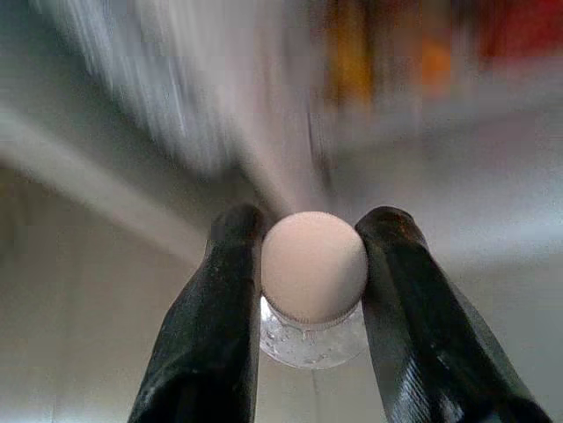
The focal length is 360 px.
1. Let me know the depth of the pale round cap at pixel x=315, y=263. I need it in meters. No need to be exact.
0.09
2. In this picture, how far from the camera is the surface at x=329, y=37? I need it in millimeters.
380
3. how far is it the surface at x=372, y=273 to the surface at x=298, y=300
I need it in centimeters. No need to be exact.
2
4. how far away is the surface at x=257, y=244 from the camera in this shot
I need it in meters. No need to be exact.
0.08
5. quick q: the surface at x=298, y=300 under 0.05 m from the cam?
No.
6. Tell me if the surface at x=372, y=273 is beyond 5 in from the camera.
No.
